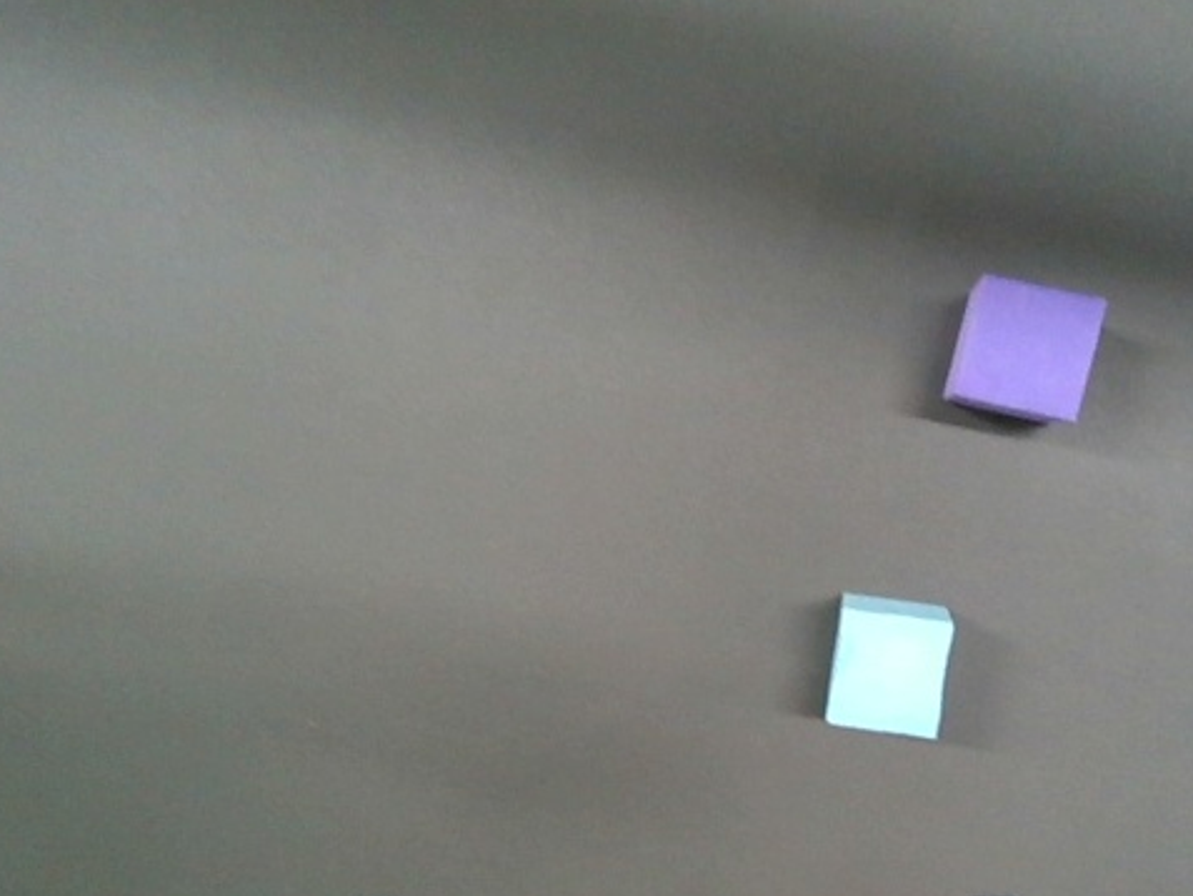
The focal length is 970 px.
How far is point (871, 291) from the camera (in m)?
0.534
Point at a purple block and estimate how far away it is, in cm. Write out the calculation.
Location: (1029, 336)
Edges: (960, 335), (1089, 364)
Size in the image = √((1089 − 960)² + (364 − 335)²) = 132 px
Physical size ≈ 6.4 cm
Depth = focal length × physical size ÷ size in the image = 970 × 6.4 ÷ 132 = 47.0 cm
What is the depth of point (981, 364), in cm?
47.7
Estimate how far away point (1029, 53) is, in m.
0.508
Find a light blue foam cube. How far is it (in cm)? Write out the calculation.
Location: (889, 669)
Edges: (833, 658), (944, 673)
Size in the image = √((944 − 833)² + (673 − 658)²) = 112 px
Physical size ≈ 5.7 cm
Depth = focal length × physical size ÷ size in the image = 970 × 5.7 ÷ 112 = 49.4 cm
